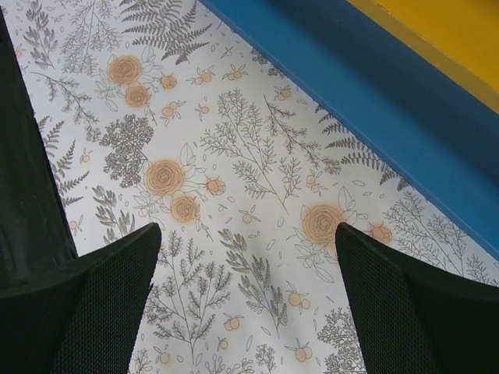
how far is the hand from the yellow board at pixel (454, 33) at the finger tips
0.183 meters
